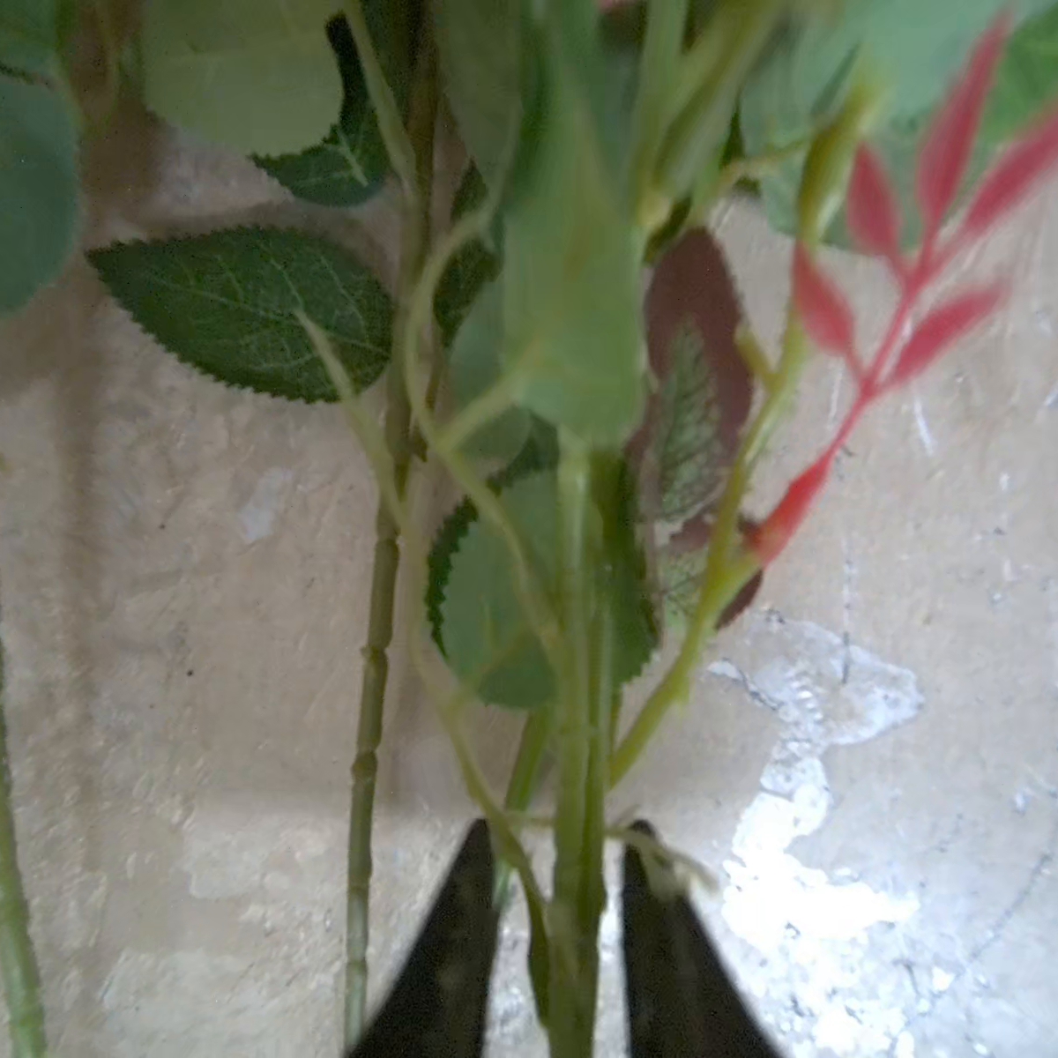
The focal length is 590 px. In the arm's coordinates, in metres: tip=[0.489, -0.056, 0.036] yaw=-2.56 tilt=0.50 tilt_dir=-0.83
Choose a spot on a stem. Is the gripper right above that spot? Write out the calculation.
Stem: pixel (424, 90)
Spot straight below the gripper: (559, 858)
Gap right in the picture: about -0.025 m
Gap up in the picture: about 0.124 m
Picture right, in the arm's axes = (cos(yaw), sin(yaw)) = (cos(-2.56), sin(-2.56)) = (-0.836, -0.549)
Picture up, in the arm's axes = (-sin(yaw), cos(yaw)) = (0.549, -0.836)
Move = gap right * picture right + gap up * picture up = -0.025 * (-0.836, -0.549) + 0.124 * (0.549, -0.836) = (0.089, -0.090) m
Target = tip + move = (0.489, -0.056) + (0.089, -0.090) = (0.578, -0.146) m
Distance to move = sqrt(0.089^2 + (-0.090)^2) = 0.127 m
Lined up (within 0.02 m)? 0.127 >= 0.02, so no
